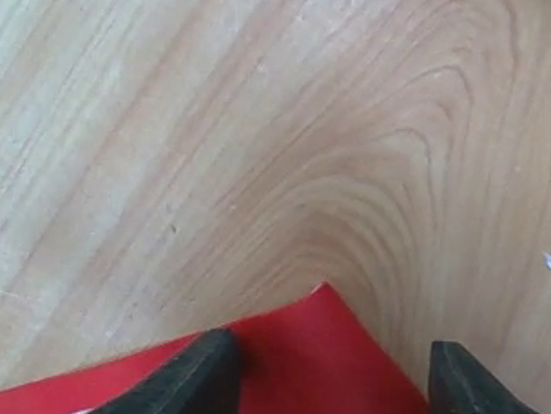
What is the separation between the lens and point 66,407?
155mm

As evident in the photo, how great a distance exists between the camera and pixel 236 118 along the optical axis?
14.8 centimetres

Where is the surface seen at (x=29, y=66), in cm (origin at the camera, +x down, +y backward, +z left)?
(-2.5, -15.0, 4.4)

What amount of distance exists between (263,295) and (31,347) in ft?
0.152

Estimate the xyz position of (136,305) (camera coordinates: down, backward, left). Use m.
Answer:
(0.019, -0.153, 0.026)

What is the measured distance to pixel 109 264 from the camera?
153mm

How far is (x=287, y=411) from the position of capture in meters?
0.150

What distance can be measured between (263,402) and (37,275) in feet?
0.163

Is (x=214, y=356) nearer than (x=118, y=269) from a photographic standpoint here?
Yes

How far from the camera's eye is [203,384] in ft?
0.390

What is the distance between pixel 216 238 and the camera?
0.495 feet

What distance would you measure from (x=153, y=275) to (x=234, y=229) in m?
0.018

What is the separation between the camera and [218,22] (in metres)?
0.146

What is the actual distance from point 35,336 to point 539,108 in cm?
10.6

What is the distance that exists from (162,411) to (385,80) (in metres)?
0.075

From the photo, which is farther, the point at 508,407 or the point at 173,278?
the point at 173,278

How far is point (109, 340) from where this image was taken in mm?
155

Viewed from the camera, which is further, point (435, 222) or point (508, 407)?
point (435, 222)

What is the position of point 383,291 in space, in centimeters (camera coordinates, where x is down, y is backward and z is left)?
(1.7, -15.0, -2.1)

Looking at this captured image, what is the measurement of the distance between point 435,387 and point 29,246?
8.1cm

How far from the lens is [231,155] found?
0.489 ft

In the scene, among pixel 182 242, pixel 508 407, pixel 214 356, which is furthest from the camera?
pixel 182 242

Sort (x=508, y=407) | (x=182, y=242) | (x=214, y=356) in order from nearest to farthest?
1. (x=508, y=407)
2. (x=214, y=356)
3. (x=182, y=242)
